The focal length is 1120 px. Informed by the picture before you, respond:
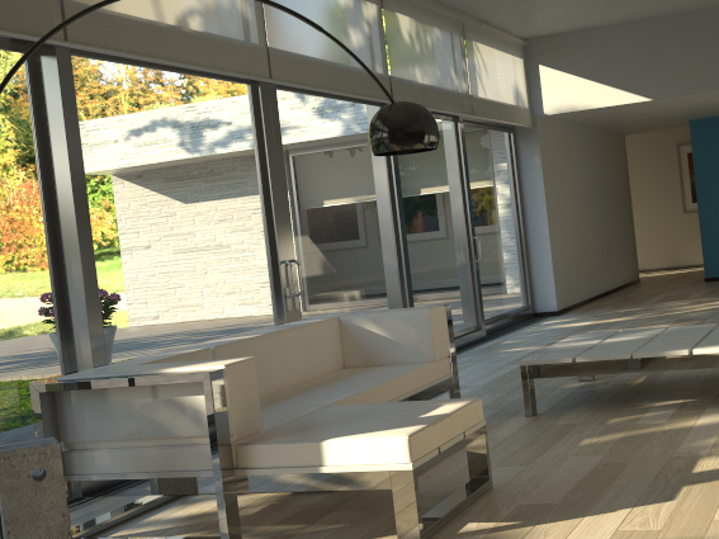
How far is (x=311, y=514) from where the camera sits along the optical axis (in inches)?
175

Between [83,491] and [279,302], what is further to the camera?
[279,302]

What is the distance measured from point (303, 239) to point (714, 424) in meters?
3.11

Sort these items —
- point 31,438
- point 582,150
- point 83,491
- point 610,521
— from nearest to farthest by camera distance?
point 610,521
point 83,491
point 31,438
point 582,150

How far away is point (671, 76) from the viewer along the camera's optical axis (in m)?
11.5

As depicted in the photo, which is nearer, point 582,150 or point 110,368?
point 110,368

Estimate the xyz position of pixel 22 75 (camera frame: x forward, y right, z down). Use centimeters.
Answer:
(527, -152, -88)

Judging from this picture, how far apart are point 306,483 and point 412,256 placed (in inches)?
211

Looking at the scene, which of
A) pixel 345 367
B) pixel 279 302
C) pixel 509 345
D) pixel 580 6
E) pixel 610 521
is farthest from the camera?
pixel 580 6

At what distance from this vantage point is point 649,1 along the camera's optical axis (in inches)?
419

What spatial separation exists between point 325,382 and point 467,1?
17.5 feet

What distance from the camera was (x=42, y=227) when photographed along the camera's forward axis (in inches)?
208

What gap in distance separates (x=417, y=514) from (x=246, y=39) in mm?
3814

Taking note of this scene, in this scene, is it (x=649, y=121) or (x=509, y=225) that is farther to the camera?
(x=649, y=121)

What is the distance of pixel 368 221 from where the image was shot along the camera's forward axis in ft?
27.1

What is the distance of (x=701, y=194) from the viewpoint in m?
14.8

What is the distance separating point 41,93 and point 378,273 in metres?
3.52

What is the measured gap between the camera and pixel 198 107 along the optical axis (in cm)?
638

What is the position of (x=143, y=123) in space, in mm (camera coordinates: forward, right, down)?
(5911, -1100, -750)

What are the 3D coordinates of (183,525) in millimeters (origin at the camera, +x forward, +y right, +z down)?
(4529, -689, 1009)

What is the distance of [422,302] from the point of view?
9.32 metres

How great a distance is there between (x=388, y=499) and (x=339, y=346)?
1.64m

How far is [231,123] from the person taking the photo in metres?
6.68
